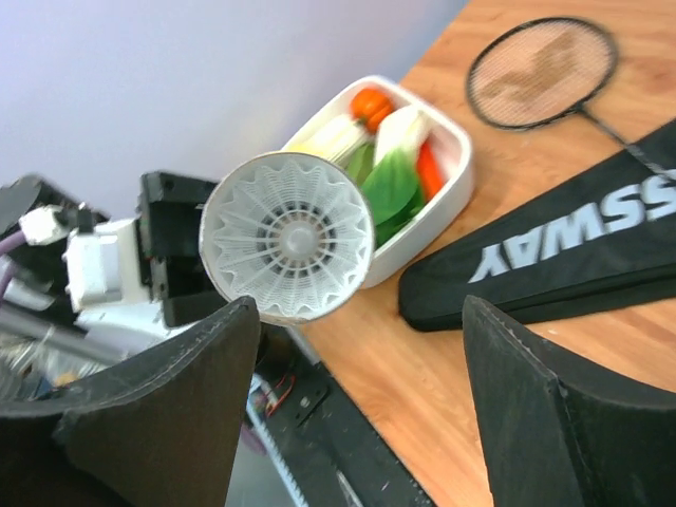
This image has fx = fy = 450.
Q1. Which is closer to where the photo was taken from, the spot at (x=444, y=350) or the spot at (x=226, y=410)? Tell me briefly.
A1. That would be the spot at (x=226, y=410).

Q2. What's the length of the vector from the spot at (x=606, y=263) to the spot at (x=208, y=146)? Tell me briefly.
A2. roughly 630 mm

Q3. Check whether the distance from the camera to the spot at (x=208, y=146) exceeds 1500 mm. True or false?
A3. False.

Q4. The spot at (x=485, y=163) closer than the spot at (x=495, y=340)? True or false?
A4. False.

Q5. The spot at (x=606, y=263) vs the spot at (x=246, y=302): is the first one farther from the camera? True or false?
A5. True.

